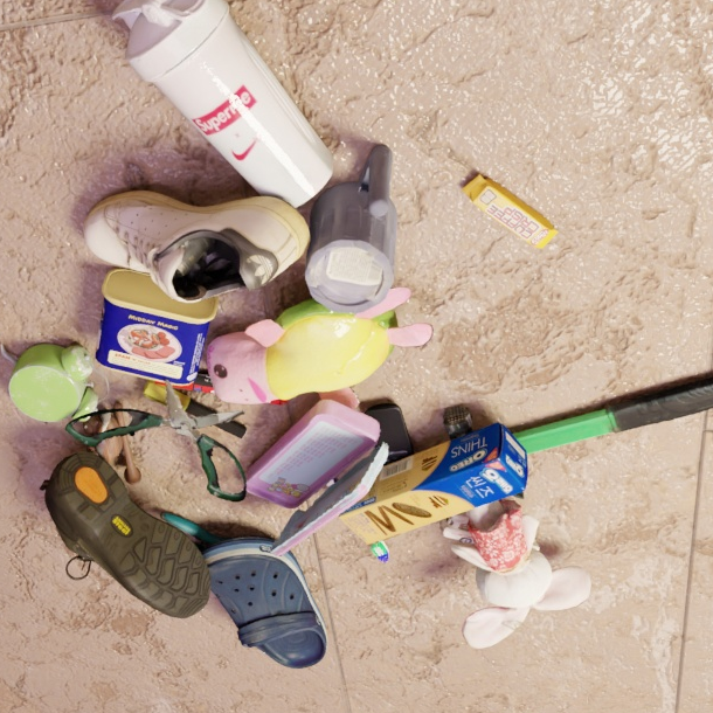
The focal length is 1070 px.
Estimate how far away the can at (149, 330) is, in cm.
110.1
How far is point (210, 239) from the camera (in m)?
0.941
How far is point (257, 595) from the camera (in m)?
1.268
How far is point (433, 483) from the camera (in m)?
1.125
